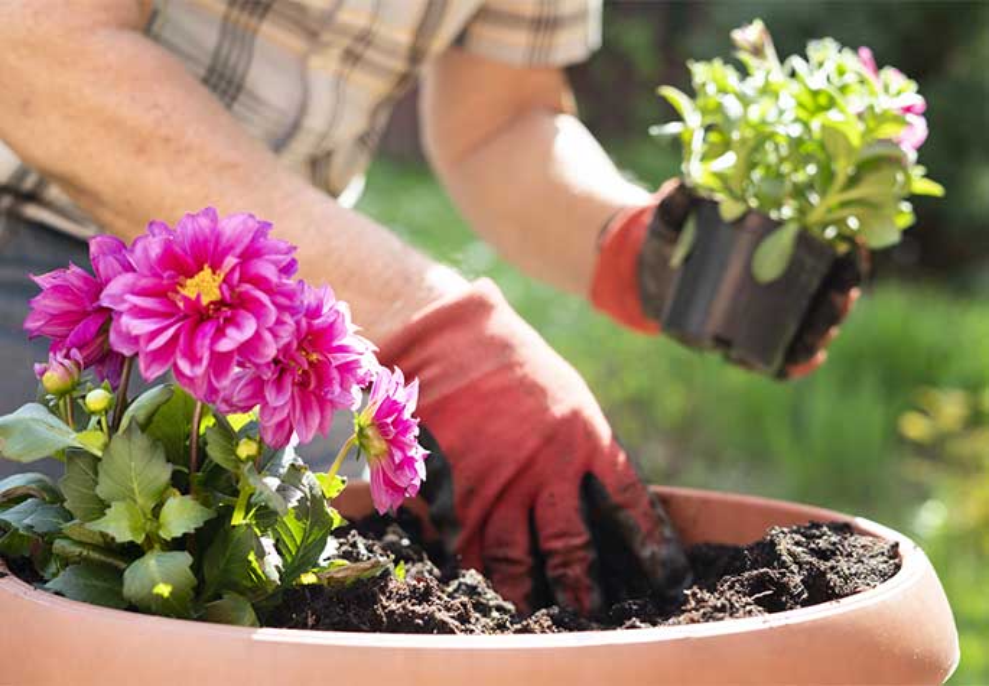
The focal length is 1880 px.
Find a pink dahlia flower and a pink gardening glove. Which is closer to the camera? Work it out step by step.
Pink dahlia flower: pixel (204, 299), depth ≈ 81.6 cm
Pink gardening glove: pixel (527, 462), depth ≈ 104.2 cm
Compare the depths: 81.6 < 104.2
Closer: pink dahlia flower
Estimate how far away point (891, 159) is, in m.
1.152
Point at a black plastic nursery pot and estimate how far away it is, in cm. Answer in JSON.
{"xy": [737, 292], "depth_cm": 124.9}
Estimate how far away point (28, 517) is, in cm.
87.8
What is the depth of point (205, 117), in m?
1.087
